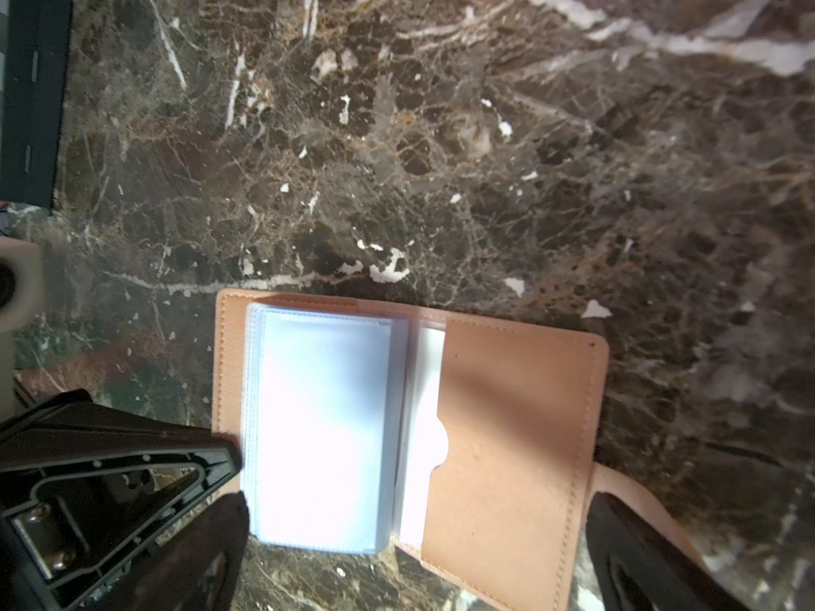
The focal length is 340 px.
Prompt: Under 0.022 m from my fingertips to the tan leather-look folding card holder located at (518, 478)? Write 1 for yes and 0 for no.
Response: 0

